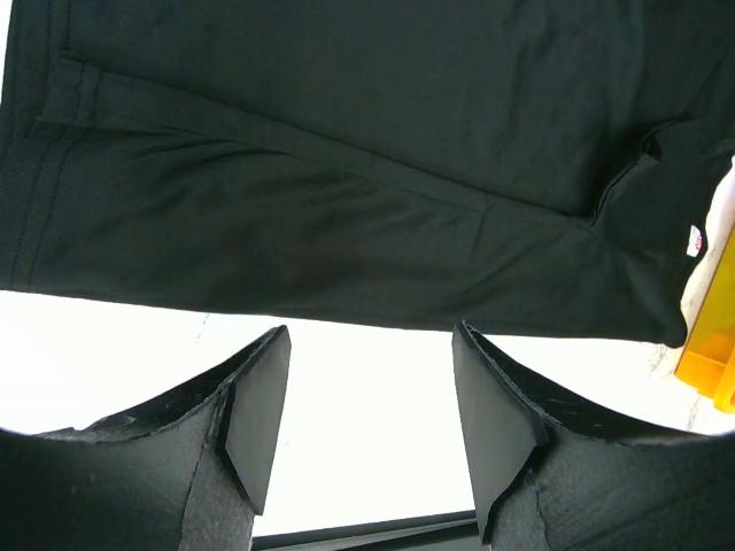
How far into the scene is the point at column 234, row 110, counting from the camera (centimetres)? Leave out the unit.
22.9

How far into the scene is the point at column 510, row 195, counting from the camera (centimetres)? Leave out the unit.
33.8

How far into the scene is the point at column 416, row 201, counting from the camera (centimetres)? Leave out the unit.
29.7

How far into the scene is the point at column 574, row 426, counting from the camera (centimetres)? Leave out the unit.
6.7

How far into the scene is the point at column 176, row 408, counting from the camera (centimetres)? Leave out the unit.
8.0

